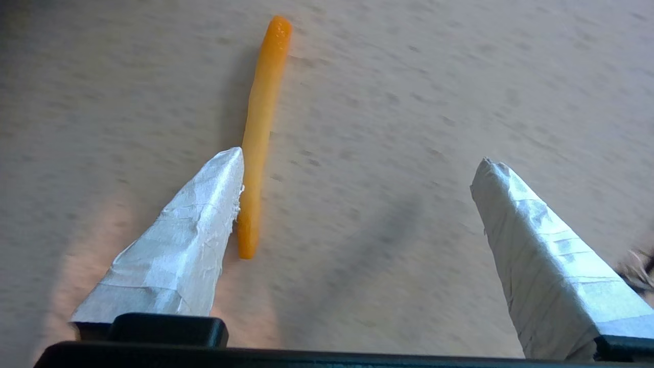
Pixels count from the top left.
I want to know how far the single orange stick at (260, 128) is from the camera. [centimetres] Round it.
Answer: ~13 centimetres.
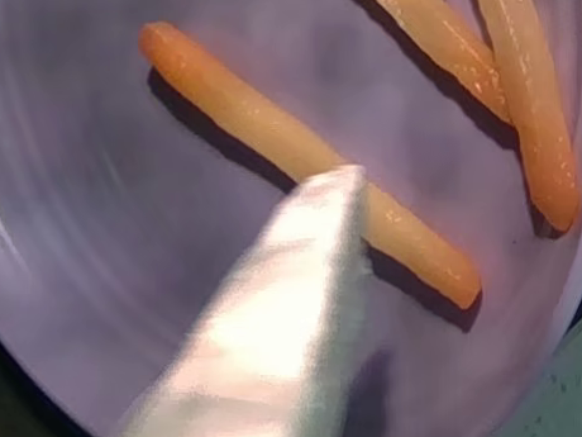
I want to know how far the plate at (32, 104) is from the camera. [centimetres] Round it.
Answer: ~24 centimetres.
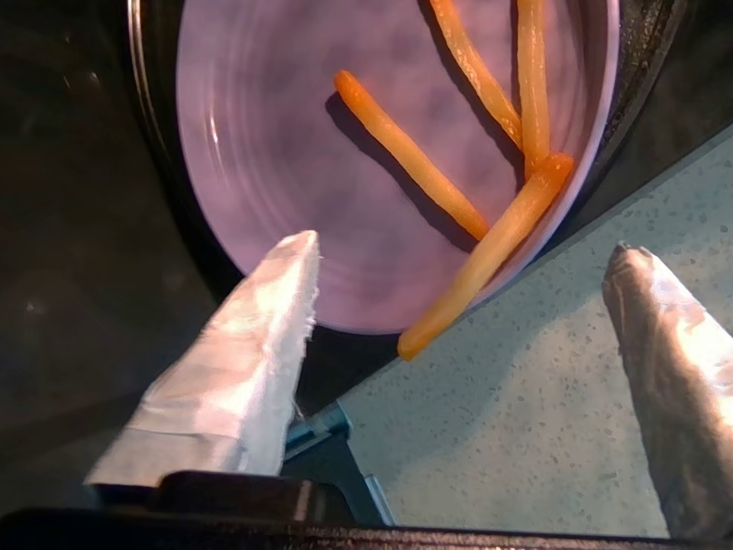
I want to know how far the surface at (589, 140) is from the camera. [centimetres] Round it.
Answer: ~15 centimetres.
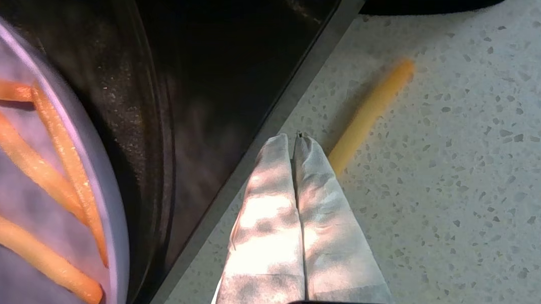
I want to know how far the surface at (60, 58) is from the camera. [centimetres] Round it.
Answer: ~14 centimetres.
